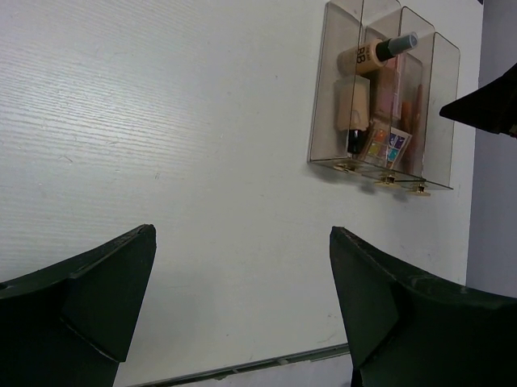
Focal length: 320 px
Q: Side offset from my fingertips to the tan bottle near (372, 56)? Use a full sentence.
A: The lateral offset of the tan bottle near (372, 56) from the gripper fingertips is 0.153 m right.
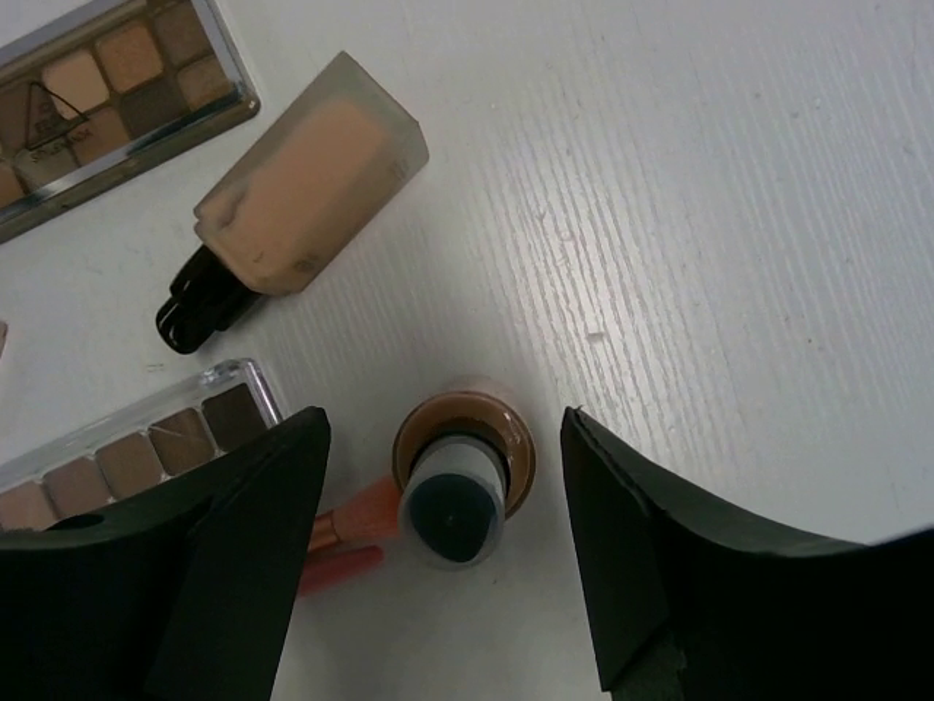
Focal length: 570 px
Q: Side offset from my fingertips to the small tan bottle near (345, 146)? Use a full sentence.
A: The lateral offset of the small tan bottle near (345, 146) from the gripper fingertips is 0.029 m left.
